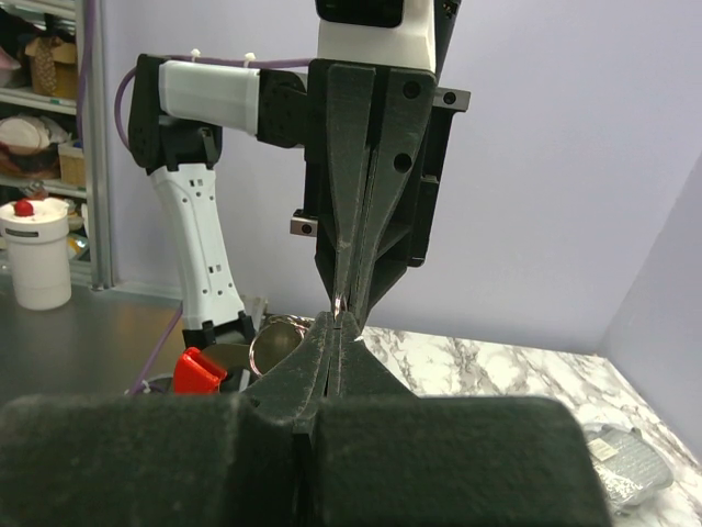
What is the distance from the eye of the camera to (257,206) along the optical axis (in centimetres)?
77.3

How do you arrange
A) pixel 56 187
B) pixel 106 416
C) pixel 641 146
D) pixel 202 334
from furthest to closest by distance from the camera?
1. pixel 56 187
2. pixel 641 146
3. pixel 202 334
4. pixel 106 416

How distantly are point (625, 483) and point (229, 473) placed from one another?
67.6 centimetres

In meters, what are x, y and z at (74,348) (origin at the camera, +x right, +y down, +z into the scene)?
(-0.417, 0.123, 0.635)

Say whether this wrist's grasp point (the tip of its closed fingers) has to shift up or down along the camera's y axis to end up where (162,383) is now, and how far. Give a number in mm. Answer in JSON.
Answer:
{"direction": "down", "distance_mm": 149}

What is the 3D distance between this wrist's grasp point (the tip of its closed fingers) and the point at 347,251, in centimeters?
4.3

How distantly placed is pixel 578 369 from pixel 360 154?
86.2cm

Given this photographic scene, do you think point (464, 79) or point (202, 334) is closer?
point (202, 334)

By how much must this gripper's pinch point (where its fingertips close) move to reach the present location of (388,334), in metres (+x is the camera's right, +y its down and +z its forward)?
(0.075, 0.115, 0.699)

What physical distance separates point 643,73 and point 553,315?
48.4cm

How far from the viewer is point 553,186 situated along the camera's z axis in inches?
31.42

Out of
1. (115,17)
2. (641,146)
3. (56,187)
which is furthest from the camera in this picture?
(56,187)

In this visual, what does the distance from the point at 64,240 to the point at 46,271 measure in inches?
2.14

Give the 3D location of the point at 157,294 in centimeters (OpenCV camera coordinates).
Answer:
(-36.6, 5.4, 79.8)

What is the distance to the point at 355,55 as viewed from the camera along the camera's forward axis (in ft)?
0.681

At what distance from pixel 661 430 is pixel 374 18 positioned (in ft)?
2.863

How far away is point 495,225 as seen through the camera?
824mm

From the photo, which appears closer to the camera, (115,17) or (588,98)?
(115,17)

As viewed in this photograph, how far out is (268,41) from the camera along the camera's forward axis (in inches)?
26.31

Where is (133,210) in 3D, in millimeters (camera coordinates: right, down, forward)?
(-391, -98, 759)

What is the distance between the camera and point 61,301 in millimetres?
713

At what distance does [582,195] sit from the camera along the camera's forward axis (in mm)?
812

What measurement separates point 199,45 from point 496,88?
0.484m

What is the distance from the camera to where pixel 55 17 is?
190.8 cm

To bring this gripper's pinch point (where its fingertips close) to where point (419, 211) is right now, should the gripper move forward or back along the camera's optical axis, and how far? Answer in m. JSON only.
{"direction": "forward", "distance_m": 0.081}

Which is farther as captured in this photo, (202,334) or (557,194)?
(557,194)

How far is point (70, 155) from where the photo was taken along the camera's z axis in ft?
6.416
